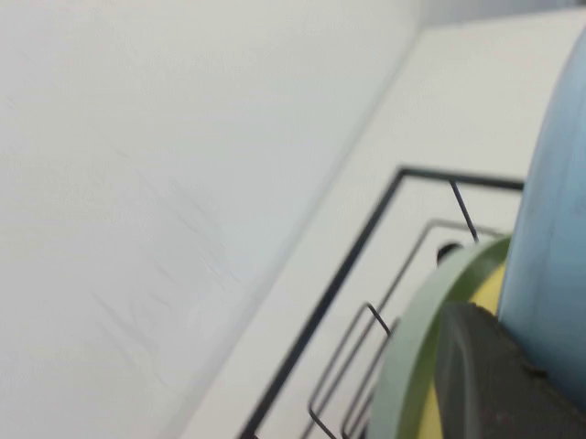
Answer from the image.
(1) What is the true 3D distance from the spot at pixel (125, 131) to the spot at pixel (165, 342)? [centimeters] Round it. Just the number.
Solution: 21
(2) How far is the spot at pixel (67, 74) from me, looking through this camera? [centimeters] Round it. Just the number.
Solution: 46
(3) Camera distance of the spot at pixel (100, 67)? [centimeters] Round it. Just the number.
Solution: 48
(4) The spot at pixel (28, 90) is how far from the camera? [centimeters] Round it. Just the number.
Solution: 44
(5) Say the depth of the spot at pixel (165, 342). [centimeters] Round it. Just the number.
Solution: 55
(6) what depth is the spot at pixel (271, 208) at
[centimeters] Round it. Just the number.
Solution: 61
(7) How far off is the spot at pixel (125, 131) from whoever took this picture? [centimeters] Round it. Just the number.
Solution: 50
